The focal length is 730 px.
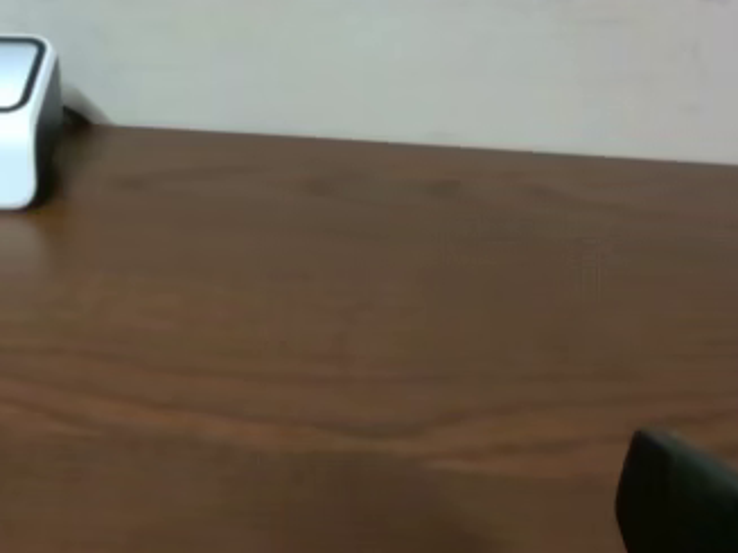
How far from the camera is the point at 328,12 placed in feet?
1.756

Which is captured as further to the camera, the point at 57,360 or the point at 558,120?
the point at 558,120

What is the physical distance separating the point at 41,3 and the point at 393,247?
1.075 feet

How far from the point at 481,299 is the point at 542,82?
21.9cm

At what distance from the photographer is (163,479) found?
0.298 m

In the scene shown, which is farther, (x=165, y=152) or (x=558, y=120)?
(x=558, y=120)

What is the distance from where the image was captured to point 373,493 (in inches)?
12.27

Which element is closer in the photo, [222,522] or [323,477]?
[222,522]

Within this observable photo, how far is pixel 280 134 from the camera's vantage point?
1.932ft

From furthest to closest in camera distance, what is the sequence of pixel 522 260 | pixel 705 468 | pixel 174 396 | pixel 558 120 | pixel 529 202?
pixel 558 120 > pixel 529 202 > pixel 522 260 > pixel 174 396 > pixel 705 468

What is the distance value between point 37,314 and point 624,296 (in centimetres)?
33.5

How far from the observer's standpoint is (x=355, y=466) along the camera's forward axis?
0.321 m

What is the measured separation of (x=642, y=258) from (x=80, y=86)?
1.406 ft

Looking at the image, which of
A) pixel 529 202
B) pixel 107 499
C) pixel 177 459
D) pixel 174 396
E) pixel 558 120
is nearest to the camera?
pixel 107 499

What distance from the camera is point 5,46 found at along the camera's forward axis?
1.532 ft

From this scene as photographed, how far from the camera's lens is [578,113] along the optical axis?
1.935 feet

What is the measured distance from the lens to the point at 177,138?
1.872 ft

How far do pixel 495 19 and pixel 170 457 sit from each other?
1.301 feet

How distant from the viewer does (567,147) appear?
1.985 feet

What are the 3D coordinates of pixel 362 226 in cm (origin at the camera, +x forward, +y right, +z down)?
(49.0, -0.6, -3.3)

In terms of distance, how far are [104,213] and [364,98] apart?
8.82 inches

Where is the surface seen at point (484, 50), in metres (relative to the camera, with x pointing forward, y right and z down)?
(0.558, 0.083, -0.168)

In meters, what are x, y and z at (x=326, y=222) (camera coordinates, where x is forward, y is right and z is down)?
(0.490, -0.030, -0.036)
